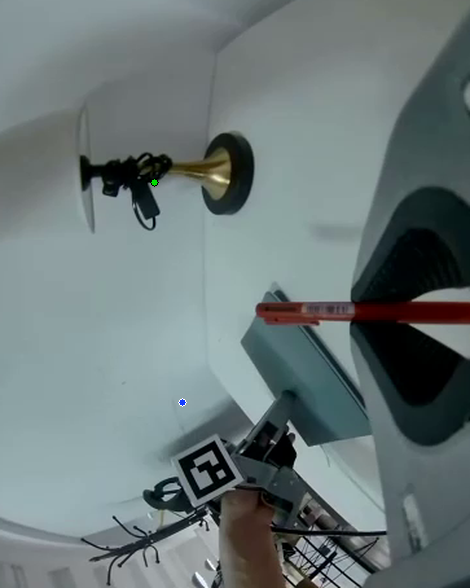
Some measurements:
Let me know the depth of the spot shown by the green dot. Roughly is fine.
34 centimeters

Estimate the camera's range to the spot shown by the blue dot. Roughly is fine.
65 centimeters

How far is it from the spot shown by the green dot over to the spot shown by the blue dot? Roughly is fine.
68 centimeters

